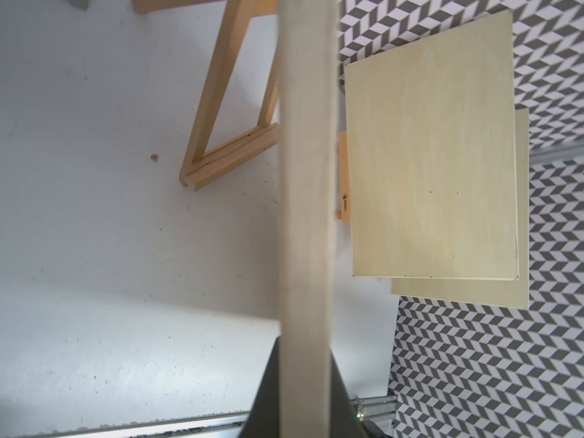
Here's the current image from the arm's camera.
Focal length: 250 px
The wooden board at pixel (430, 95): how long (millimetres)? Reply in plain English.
Around 457 mm long.
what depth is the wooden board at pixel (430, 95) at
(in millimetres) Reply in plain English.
Roughly 498 mm from the viewpoint.
